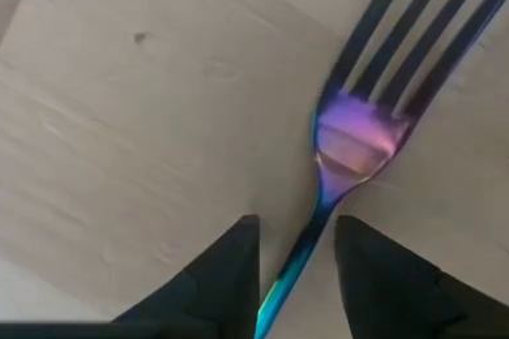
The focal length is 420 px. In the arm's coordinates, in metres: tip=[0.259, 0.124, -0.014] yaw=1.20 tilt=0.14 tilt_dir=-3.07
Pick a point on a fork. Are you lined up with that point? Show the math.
Fork: pixel (362, 131)
Spot straight below the gripper: (305, 232)
Offset right in the image ≈ 0.012 m
Offset up in the image ≈ 0.028 m
Image right, in the arm's axes = (cos(yaw), sin(yaw)) = (cos(1.20), sin(1.20)) = (0.362, 0.932)
Image up, in the arm's axes = (-sin(yaw), cos(yaw)) = (-0.932, 0.362)
Move = offset right * image right + offset up * image up = 0.012 * (0.362, 0.932) + 0.028 * (-0.932, 0.362) = (-0.022, 0.021) m
Target = tip + move = (0.259, 0.124) + (-0.022, 0.021) = (0.237, 0.145) m
Length of the move = sqrt((-0.022)^2 + 0.021^2) = 0.030 m
Lined up (within 0.02 m)? 0.030 >= 0.02, so no
